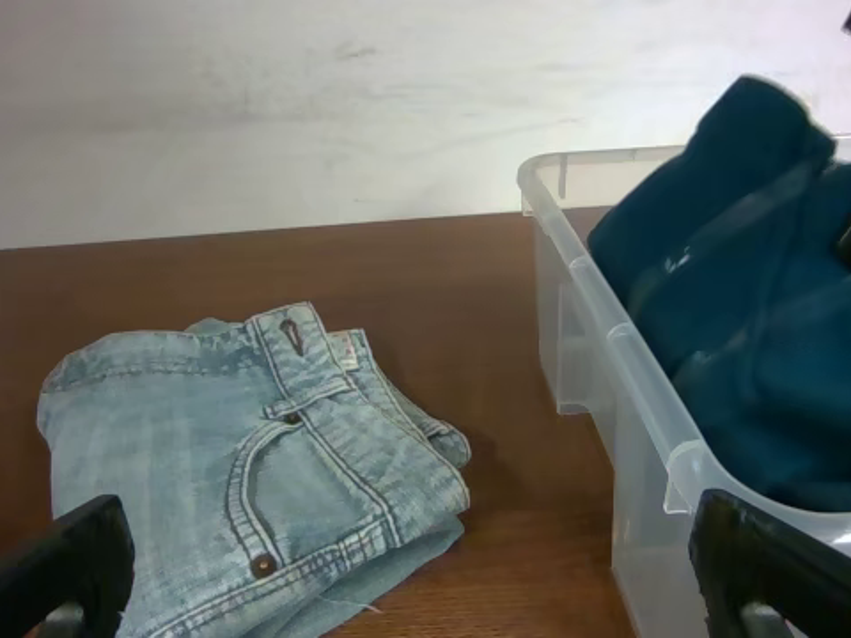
To center on the teal garment seen at <818, 355>, the arm must translate right.
The teal garment seen at <818, 355> lies ahead of the gripper tips, along the gripper axis, by 11cm.
